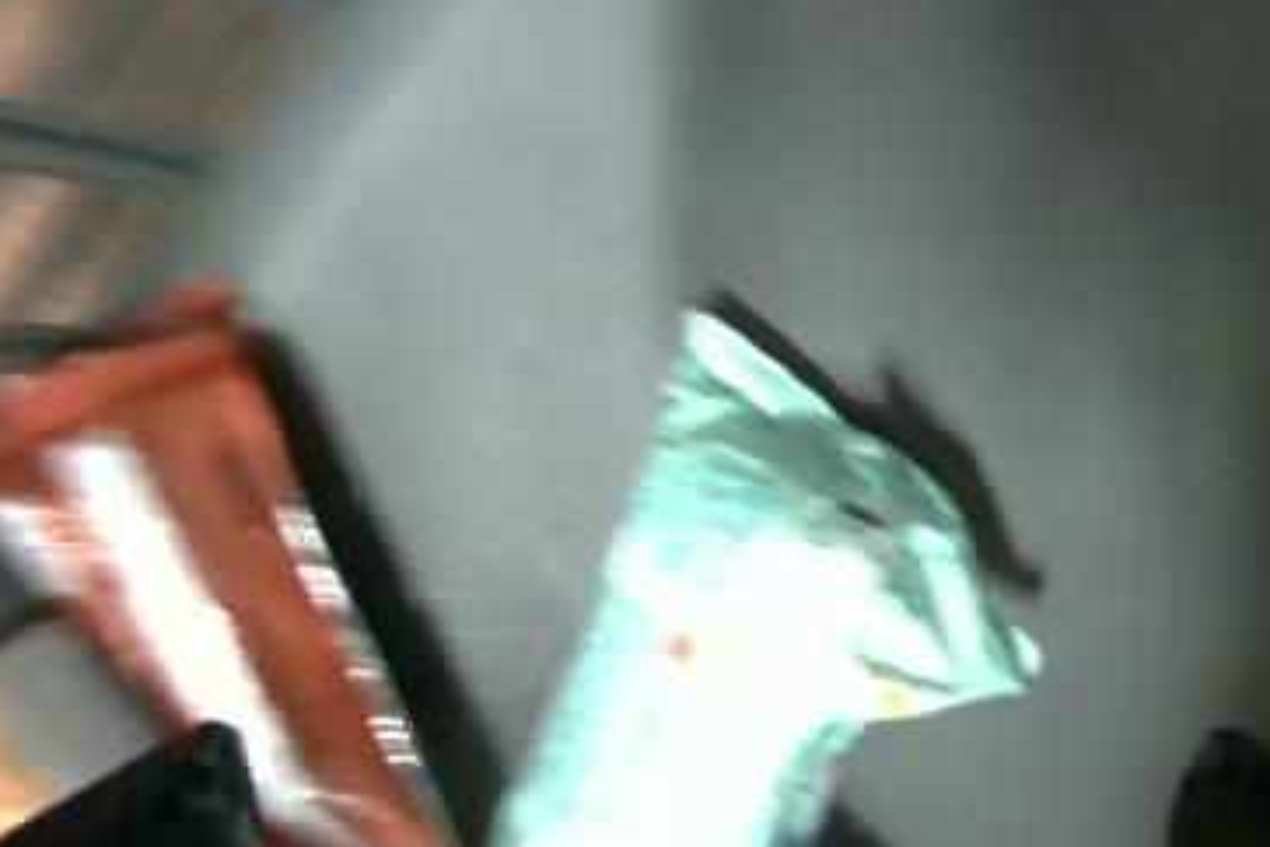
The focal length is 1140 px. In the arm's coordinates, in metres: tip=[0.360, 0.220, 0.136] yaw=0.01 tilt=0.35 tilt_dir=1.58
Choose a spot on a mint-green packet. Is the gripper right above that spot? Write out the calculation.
Mint-green packet: at (750, 687)
Spot straight below the gripper: (697, 517)
Offset right in the image ≈ 0.008 m
Offset up in the image ≈ -0.017 m
Image right, in the arm's axes = (cos(yaw), sin(yaw)) = (cos(0.01), sin(0.01)) = (1.000, 0.010)
Image up, in the arm's axes = (-sin(yaw), cos(yaw)) = (-0.010, 1.000)
Move = offset right × image right + offset up × image up = 0.008 × (1.000, 0.010) + (-0.017) × (-0.010, 1.000) = (0.008, -0.017) m
Goal = tip + move = (0.360, 0.220) + (0.008, -0.017) = (0.368, 0.203) m
Distance to move = √(0.008² + (-0.017)²) = 0.019 m
Lined up (within 0.02 m)? 0.019 < 0.02, so yes
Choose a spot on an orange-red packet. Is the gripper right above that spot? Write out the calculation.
Orange-red packet: at (225, 631)
Spot straight below the gripper: (697, 517)
Offset right in the image ≈ -0.076 m
Offset up in the image ≈ -0.015 m
Image right, in the arm's axes = (cos(yaw), sin(yaw)) = (cos(0.01), sin(0.01)) = (1.000, 0.010)
Image up, in the arm's axes = (-sin(yaw), cos(yaw)) = (-0.010, 1.000)
Move = offset right × image right + offset up × image up = -0.076 × (1.000, 0.010) + (-0.015) × (-0.010, 1.000) = (-0.076, -0.016) m
Goal = tip + move = (0.360, 0.220) + (-0.076, -0.016) = (0.284, 0.204) m
Distance to move = √((-0.076)² + (-0.016)²) = 0.078 m
Lined up (within 0.02 m)? 0.078 ≥ 0.02, so no
